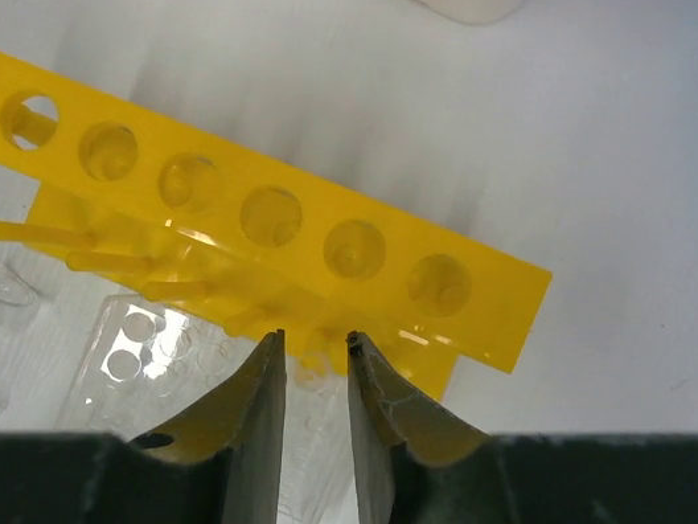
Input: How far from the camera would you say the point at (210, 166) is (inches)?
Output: 7
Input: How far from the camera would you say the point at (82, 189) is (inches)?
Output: 7
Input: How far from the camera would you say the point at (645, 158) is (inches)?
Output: 11
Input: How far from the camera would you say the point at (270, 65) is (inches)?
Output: 11
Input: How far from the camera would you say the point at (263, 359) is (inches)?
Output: 5
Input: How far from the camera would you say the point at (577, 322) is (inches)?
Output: 11
